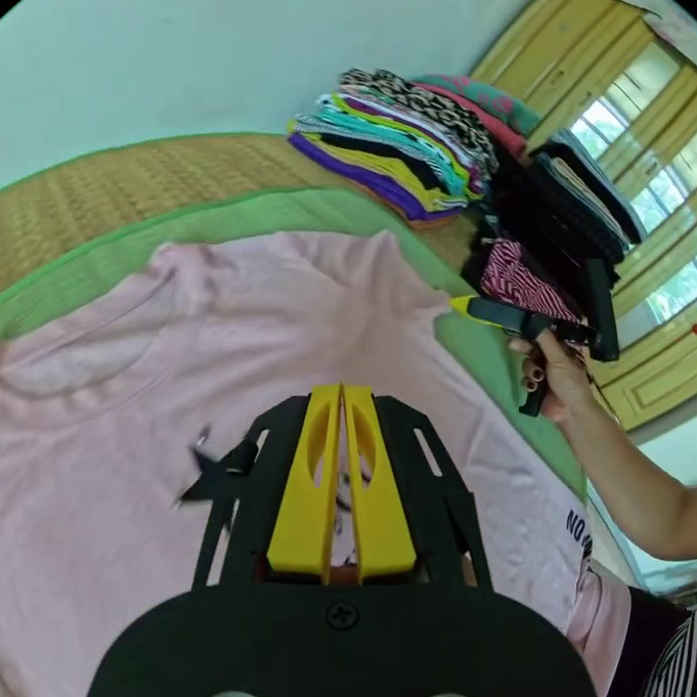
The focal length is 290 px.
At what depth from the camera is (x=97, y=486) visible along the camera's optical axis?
14.4 cm

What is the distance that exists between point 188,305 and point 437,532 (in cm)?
28.7

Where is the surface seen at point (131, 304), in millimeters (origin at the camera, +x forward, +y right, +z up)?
(235, -209, 51)

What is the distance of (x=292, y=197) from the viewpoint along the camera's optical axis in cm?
47.1

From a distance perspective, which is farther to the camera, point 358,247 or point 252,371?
point 358,247

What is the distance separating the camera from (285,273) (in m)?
0.346

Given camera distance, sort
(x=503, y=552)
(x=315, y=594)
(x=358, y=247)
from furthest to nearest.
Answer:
1. (x=358, y=247)
2. (x=503, y=552)
3. (x=315, y=594)

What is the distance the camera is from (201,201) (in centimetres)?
36.9

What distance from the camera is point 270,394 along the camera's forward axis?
25.2cm

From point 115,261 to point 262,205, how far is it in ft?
0.784

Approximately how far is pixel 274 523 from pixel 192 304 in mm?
262

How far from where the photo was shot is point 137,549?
0.135 metres

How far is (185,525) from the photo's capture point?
0.161m

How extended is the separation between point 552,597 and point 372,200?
2.578 ft

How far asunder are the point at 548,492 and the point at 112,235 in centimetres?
68.5

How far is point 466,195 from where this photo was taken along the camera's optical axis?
2.334ft

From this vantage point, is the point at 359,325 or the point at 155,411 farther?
the point at 359,325

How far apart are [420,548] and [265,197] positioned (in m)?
0.508

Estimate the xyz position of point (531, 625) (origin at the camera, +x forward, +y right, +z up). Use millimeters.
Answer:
(33, 39, -54)

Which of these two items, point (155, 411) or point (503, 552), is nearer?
point (155, 411)

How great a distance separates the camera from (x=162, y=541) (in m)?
0.147

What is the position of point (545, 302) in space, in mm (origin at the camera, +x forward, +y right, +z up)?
(682, 530, 144)

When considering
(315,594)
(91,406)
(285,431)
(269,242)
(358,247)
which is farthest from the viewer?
(358,247)
